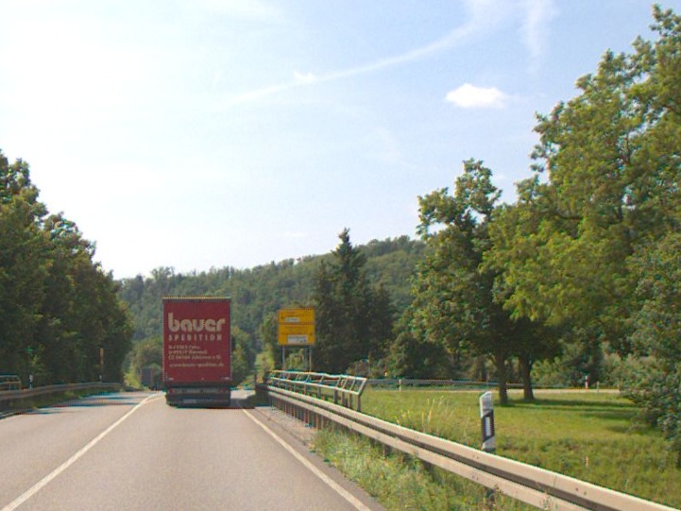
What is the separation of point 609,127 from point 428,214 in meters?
19.0

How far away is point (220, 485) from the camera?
65.8ft

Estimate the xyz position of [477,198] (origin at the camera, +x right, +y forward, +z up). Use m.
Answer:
(6.90, 79.02, 2.70)

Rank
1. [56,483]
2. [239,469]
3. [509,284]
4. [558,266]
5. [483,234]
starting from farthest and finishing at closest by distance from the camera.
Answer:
[483,234] > [509,284] > [558,266] > [239,469] > [56,483]

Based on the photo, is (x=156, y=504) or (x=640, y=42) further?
(x=640, y=42)

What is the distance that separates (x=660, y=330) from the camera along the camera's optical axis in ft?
122

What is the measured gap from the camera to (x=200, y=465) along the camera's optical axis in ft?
79.7

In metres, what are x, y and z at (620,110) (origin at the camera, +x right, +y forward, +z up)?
(11.49, 65.45, 5.65)

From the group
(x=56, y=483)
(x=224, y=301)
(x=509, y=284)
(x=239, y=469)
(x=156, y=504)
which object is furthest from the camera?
(x=509, y=284)

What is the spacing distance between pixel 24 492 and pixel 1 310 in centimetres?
4774

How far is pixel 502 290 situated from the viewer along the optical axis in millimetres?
76813

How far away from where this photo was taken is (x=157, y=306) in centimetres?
5599

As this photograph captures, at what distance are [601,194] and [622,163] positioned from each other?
3.33 m

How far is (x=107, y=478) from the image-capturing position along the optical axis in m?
21.2

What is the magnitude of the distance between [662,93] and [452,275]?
20.2 meters

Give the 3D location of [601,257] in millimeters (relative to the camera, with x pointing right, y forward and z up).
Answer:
(10220, 61847, -108)

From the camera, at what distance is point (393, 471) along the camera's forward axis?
2003 cm

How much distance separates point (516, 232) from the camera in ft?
224

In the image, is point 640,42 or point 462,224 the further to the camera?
point 462,224

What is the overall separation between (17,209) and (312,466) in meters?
55.2

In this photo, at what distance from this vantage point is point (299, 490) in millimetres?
19108

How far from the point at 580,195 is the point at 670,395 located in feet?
93.7

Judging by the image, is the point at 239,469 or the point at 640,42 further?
the point at 640,42
